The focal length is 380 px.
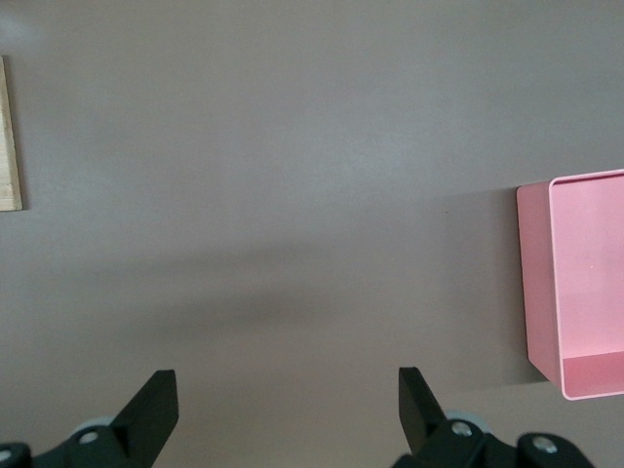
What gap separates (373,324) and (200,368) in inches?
11.87

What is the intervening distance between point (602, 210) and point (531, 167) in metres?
0.14

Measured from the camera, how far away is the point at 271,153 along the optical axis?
0.60m

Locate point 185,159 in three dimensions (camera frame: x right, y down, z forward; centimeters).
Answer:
(-20.6, -12.2, 60.2)

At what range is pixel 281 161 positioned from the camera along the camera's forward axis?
1.979 feet

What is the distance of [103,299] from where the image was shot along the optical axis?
0.62 meters

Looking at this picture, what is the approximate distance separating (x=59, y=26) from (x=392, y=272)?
2.138 feet

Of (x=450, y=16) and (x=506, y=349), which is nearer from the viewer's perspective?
(x=450, y=16)

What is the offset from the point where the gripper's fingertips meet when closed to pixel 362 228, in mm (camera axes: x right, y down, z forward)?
(88, -71, 451)

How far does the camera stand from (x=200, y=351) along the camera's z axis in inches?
24.87

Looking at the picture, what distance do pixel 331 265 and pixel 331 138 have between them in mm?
204

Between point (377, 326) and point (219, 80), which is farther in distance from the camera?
point (377, 326)

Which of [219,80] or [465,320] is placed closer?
[219,80]

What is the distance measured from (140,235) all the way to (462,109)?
0.56 metres

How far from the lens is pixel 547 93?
1.950 ft

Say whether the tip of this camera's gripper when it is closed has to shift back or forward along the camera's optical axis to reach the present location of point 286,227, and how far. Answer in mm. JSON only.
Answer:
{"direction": "forward", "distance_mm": 450}

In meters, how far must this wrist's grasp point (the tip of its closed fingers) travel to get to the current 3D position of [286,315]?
0.47

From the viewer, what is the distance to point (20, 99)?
23.29 inches

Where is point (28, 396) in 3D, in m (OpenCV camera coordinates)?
(-0.487, 0.274, 0.637)

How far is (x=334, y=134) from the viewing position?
0.60m

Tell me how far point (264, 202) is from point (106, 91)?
0.998ft

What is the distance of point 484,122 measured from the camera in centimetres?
59.9

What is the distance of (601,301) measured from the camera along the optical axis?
62.4 cm

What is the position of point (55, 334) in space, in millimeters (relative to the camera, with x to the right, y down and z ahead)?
(-436, 167, 628)

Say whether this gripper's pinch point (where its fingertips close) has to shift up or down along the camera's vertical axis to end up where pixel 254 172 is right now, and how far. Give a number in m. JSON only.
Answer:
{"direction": "up", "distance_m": 0.161}
